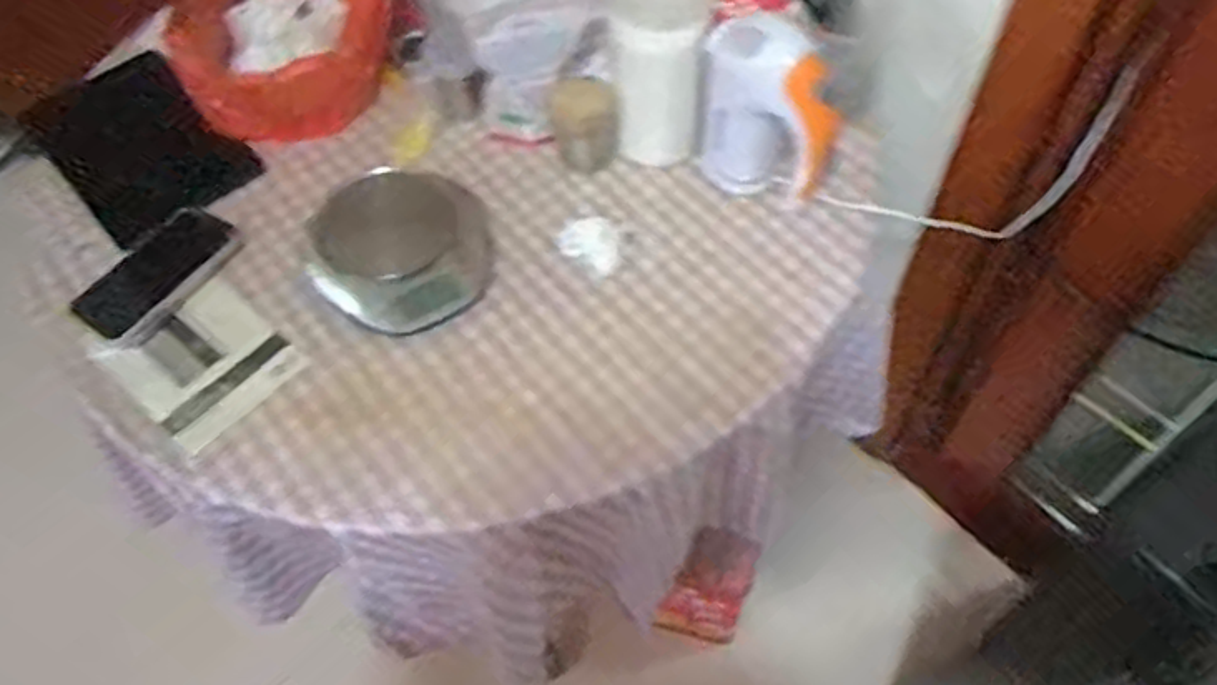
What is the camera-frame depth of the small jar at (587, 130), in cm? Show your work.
Edge pixels: (581, 76), (581, 172)
Actual span across the view ≈ 9.6 cm
Span in the image = 172 - 76 = 96 px
Focal length ≈ 930 px
Depth = focal length · actual span / span in the image = 930 · 9.6 / 96 = 93.0 cm
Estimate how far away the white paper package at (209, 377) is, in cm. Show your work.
Edge pixels: (86, 333), (200, 451)
Actual span across the view ≈ 15.0 cm
Span in the image = √((200 - 86)² + (451 - 333)²) = 164 px
Depth = focal length · actual span / span in the image = 930 · 15.0 / 164 = 85.1 cm
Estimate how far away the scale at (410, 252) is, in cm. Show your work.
Edge pixels: (305, 250), (493, 250)
Actual span across the view ≈ 18.3 cm
Span in the image = 493 - 305 = 188 px
Depth = focal length · actual span / span in the image = 930 · 18.3 / 188 = 90.5 cm
